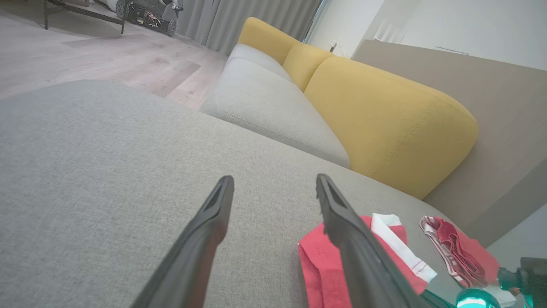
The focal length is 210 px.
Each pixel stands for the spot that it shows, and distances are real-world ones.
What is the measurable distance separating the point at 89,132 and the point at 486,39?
169.5 centimetres

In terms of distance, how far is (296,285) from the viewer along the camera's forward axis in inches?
8.39

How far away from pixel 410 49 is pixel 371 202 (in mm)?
1204

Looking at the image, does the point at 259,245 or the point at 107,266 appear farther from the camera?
the point at 259,245

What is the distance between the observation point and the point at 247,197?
277 millimetres

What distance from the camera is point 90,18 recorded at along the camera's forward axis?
1847mm

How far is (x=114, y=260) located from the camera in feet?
0.534

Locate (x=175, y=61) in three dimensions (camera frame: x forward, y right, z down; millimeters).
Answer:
(1925, -913, -955)

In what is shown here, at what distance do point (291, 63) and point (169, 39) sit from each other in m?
1.538

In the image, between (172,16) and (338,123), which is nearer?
(338,123)

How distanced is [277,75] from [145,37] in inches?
67.29

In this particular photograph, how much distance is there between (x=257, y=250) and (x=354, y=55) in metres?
1.971

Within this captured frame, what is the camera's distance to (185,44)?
2738 millimetres

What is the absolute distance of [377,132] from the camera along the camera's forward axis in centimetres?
76.1

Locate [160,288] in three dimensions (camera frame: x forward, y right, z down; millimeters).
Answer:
(54, -30, 33)

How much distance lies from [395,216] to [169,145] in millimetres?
327

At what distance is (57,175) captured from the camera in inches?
7.57

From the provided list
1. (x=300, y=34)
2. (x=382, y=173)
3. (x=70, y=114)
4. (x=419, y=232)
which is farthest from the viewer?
(x=300, y=34)

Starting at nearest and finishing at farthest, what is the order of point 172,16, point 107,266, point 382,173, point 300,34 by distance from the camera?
point 107,266 < point 382,173 < point 172,16 < point 300,34

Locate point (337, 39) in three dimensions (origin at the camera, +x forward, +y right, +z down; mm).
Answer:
(2162, 668, -1305)

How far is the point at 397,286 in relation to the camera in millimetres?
54

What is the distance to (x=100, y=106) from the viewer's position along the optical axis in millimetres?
311

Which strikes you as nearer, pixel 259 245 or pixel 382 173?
pixel 259 245
